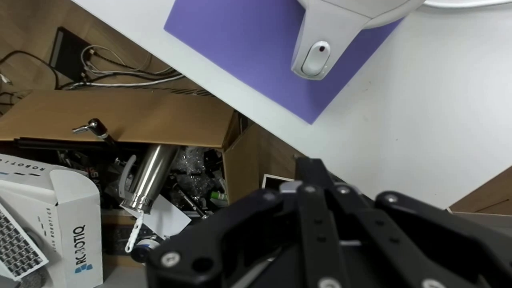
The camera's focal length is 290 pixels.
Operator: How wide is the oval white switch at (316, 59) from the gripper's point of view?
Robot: 0.6 in or so.
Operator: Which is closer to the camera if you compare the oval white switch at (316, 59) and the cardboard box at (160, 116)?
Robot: The oval white switch, it seems.
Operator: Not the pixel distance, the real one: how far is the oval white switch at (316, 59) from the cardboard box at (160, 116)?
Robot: That's roughly 29.4 in.
